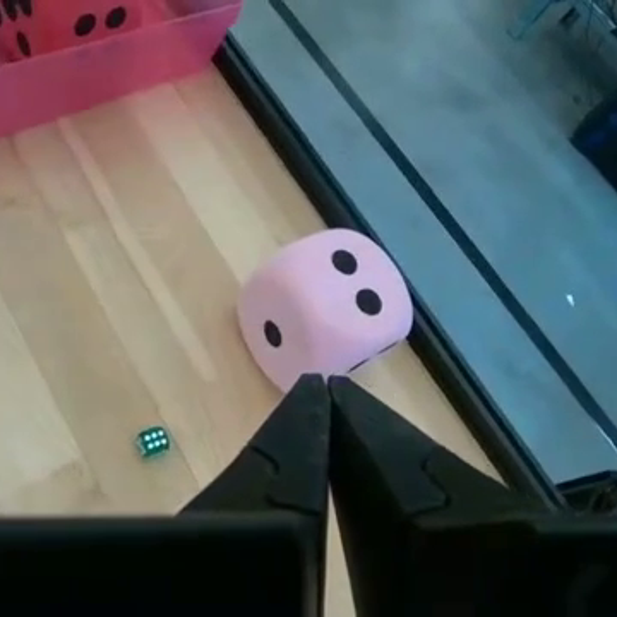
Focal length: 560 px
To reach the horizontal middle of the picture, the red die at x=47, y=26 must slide right.
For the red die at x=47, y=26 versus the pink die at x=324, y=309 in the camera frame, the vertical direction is up.
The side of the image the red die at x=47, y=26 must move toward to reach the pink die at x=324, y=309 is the right.
